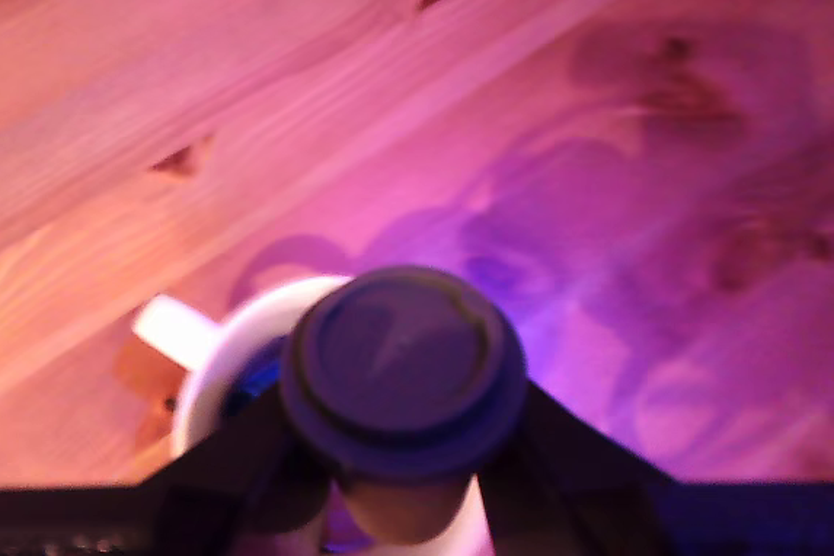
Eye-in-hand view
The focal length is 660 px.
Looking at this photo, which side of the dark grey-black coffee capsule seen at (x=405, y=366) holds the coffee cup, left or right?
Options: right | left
left
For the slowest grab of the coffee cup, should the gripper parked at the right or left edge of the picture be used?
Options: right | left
right
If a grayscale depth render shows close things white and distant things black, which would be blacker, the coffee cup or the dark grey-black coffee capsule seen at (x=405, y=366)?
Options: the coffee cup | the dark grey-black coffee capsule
the coffee cup
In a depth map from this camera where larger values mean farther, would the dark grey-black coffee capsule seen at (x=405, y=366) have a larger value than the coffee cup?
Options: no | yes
no
